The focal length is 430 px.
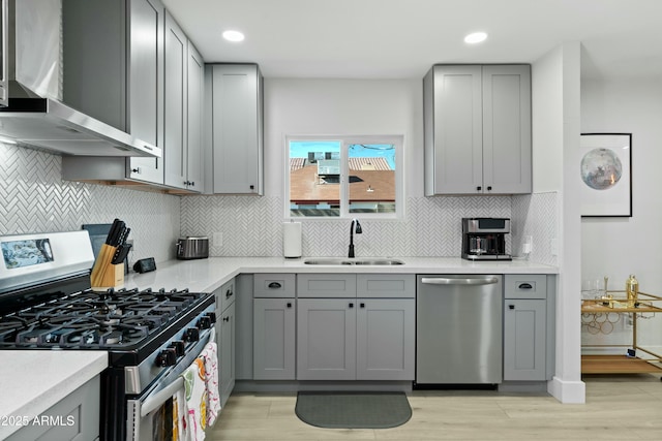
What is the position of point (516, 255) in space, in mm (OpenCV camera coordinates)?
(1587, 301, 3650)

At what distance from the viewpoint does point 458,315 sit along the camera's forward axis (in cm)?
302

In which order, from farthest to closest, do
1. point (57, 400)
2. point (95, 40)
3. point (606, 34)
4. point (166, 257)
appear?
point (166, 257), point (606, 34), point (95, 40), point (57, 400)

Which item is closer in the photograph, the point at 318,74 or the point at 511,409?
the point at 511,409

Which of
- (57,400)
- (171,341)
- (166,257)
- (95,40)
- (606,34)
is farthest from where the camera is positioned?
(166,257)

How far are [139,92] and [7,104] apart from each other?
3.19 feet

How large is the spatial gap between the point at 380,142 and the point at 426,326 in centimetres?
166

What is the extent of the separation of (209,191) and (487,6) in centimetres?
230

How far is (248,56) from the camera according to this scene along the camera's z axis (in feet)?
10.5

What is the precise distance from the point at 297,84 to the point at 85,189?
2013mm

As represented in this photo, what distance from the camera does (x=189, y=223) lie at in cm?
369

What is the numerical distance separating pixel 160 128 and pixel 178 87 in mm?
459

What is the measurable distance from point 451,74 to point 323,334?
224cm

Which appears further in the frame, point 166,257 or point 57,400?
point 166,257

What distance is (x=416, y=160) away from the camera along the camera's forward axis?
3723 millimetres

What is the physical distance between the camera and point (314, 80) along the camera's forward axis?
12.1 ft

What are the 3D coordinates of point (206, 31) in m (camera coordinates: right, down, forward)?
(-0.82, -1.24, 2.79)

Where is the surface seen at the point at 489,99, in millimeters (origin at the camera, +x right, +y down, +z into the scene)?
(1260, -960, 3389)

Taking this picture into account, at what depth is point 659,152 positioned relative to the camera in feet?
12.1

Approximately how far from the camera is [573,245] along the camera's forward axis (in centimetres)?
292

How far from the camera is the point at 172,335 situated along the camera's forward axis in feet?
4.92

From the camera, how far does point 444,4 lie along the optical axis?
7.98 ft

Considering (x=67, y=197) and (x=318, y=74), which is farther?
(x=318, y=74)
